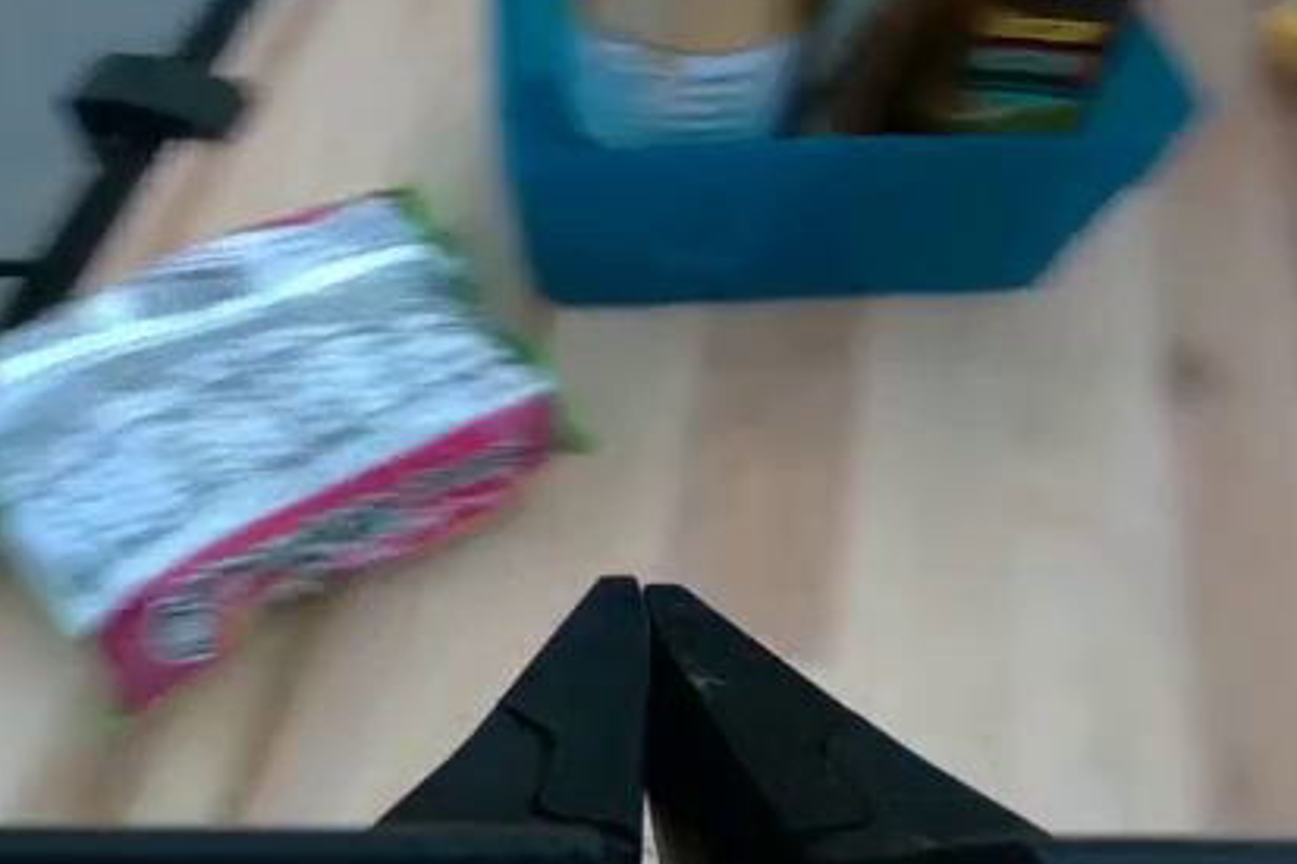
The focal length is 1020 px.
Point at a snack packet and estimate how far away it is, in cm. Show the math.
Position in the image: (268, 416)
Endpoints: (6, 556), (466, 302)
Size in the image = √((466 − 6)² + (556 − 302)²) = 525 px
Physical size ≈ 12.0 cm
Distance = focal length × physical size / size in the image = 1020 × 12.0 / 525 = 23.3 cm
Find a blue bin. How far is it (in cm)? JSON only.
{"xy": [818, 215], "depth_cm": 27.5}
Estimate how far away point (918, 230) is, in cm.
28.5
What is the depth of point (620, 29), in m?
0.235
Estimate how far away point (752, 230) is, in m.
0.280
